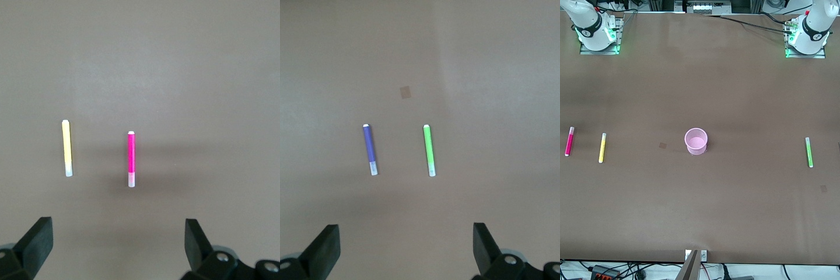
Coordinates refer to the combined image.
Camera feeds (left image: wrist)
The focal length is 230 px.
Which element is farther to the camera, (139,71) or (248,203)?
(248,203)

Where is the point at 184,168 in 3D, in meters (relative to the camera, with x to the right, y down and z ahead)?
(0.106, 0.068, 0.545)

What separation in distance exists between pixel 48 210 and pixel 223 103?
0.494m

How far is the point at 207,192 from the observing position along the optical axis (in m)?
0.553

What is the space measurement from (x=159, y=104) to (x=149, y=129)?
2.43 inches

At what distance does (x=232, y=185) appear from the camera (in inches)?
21.77

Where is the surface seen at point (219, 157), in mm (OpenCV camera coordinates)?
(191, 43, 544)

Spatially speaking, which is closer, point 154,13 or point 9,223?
point 154,13

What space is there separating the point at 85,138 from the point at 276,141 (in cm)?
45.5

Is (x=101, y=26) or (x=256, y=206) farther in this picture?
(x=256, y=206)

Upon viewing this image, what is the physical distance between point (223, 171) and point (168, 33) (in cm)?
34.8

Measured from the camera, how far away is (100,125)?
1.725 ft

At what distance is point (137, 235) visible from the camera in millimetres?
561

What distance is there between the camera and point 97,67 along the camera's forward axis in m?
0.509

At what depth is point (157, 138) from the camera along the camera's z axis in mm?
534

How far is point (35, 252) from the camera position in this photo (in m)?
0.123

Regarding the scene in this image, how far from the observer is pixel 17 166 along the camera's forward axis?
530 mm
